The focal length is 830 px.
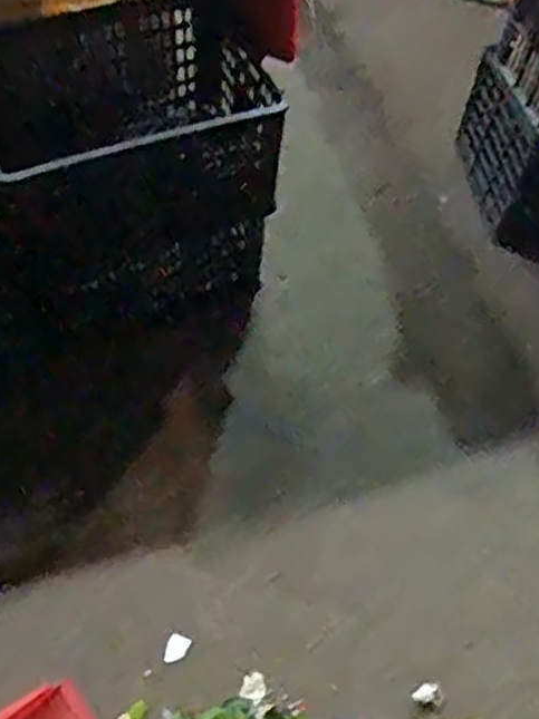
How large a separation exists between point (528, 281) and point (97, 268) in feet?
2.973

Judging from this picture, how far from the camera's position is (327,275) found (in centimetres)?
231.8

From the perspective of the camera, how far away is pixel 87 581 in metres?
1.455

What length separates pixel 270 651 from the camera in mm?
1417

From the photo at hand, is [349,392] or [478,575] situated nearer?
[478,575]

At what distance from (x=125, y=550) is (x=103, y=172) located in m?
0.668

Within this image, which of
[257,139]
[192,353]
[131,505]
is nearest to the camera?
[257,139]

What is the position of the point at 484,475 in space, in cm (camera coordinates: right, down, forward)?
(40.9, 22.1, 157.4)

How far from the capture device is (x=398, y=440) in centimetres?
161.0

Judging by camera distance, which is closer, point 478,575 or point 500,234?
point 478,575

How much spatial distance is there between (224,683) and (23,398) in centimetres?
59.5

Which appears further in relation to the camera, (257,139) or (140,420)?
(140,420)

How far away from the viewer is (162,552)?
1509mm

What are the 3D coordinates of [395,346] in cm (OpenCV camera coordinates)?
(25.6, -2.7, 167.9)

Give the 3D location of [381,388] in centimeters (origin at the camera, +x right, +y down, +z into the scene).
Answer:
(22.4, 5.9, 165.8)

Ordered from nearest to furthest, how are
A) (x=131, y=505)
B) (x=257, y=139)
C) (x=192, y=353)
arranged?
(x=257, y=139) < (x=131, y=505) < (x=192, y=353)

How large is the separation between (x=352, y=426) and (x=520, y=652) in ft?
1.661

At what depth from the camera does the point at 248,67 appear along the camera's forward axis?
1463 mm

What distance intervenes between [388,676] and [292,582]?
225 mm

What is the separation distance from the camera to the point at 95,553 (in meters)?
1.476

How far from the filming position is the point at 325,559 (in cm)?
150.5

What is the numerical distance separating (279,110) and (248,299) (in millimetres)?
451

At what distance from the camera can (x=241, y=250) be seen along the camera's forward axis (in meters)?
1.607
